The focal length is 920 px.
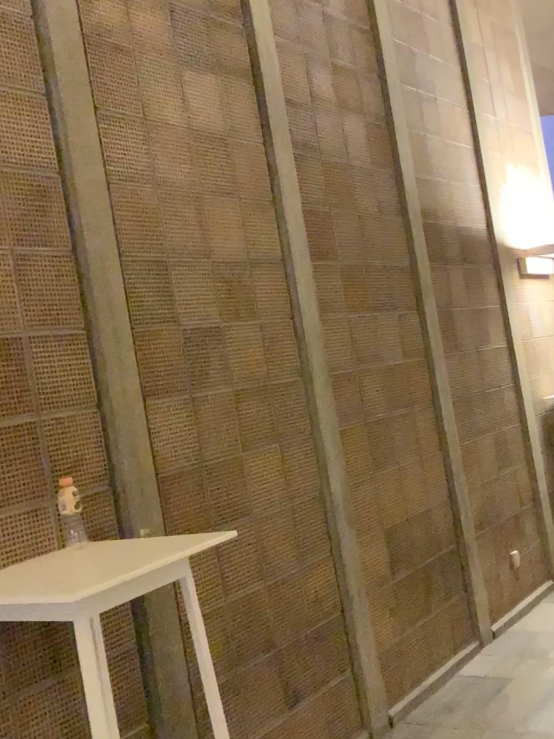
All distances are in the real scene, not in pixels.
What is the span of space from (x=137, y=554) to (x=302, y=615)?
1431mm

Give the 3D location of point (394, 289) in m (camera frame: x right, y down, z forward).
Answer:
(0.60, -0.41, 4.80)

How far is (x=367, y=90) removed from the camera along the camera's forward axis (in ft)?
16.1

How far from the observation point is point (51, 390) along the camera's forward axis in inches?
109

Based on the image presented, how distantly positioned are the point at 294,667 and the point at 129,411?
4.26 ft

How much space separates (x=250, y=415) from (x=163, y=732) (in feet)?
4.03

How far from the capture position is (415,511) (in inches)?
183

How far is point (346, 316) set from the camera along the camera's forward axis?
4338mm

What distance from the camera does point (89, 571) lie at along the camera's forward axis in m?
2.33

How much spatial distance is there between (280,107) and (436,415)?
1841 mm

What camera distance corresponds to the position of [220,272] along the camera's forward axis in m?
3.60

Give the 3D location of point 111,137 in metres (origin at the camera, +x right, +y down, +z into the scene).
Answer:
(-0.57, -0.81, 3.20)

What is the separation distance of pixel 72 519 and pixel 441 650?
258 cm

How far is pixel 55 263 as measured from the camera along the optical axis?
287cm

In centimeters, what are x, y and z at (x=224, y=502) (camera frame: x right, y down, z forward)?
(-19, 49, 341)

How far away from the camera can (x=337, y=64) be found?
4.64m

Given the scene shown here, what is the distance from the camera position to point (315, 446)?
3950 mm

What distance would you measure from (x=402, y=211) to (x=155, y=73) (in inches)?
77.4
